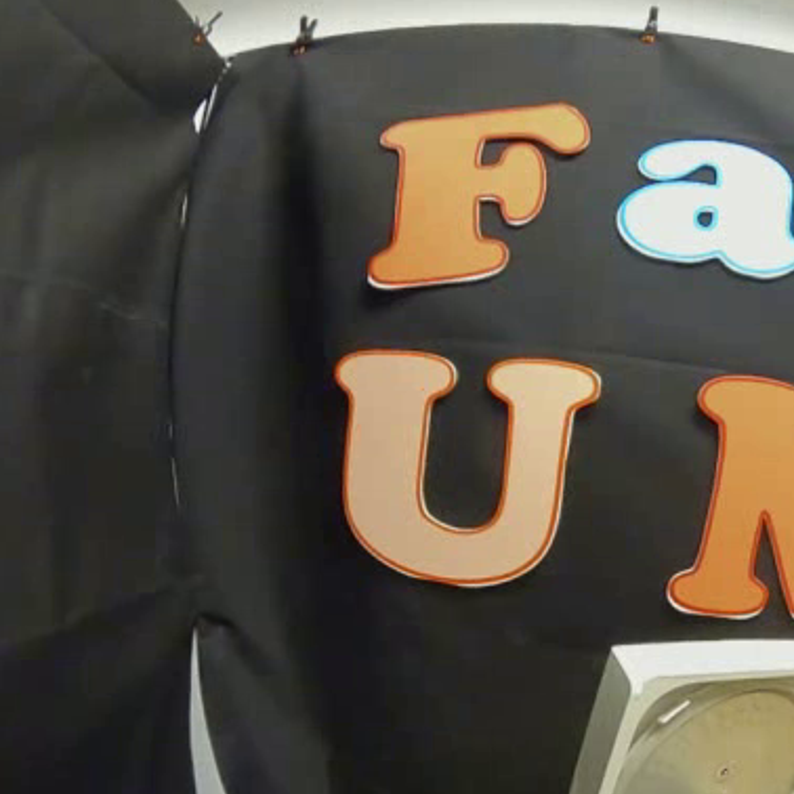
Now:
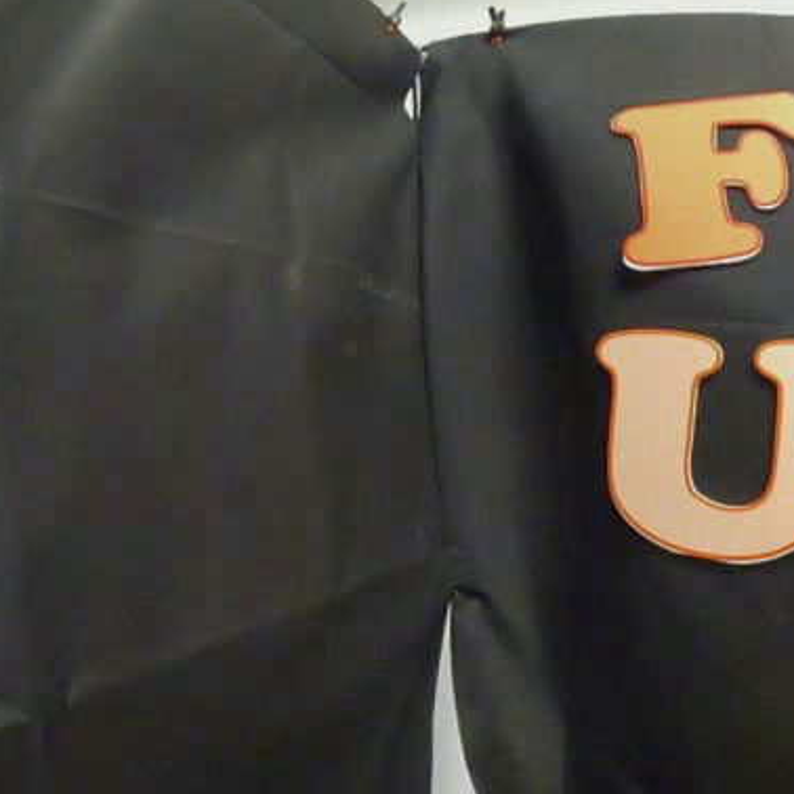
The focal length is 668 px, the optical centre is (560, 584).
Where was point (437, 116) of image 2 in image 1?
[222, 129]
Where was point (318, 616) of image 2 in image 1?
[48, 648]
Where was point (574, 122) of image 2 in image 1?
[349, 136]
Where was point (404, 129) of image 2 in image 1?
[185, 143]
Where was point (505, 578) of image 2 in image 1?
[252, 604]
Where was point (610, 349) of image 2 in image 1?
[348, 370]
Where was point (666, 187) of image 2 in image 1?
[422, 203]
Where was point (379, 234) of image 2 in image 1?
[135, 252]
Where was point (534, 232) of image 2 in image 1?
[290, 249]
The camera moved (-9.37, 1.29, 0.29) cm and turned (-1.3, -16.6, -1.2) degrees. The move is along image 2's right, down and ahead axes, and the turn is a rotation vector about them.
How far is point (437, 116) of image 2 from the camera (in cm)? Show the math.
In image 1: (222, 129)
Lens distortion: too large to triangulate
Depth by eye ≈ 78.5 cm
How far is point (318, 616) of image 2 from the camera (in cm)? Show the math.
In image 1: (48, 648)
Lens distortion: too large to triangulate
Depth by eye ≈ 63.7 cm
